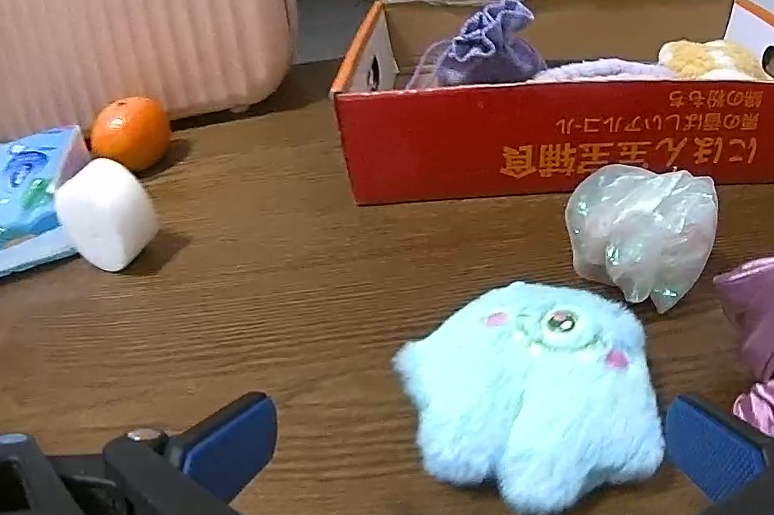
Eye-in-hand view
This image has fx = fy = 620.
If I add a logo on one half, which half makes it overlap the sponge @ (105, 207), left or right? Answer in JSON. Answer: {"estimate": "left"}
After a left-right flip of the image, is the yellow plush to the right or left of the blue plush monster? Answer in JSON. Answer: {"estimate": "left"}
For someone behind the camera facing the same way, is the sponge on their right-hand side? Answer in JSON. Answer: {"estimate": "no"}
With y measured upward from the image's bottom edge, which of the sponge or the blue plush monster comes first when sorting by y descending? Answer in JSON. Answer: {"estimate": "the sponge"}
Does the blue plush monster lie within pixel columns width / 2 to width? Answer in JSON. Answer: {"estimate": "yes"}
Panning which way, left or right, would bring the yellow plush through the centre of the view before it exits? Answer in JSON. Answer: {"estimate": "right"}
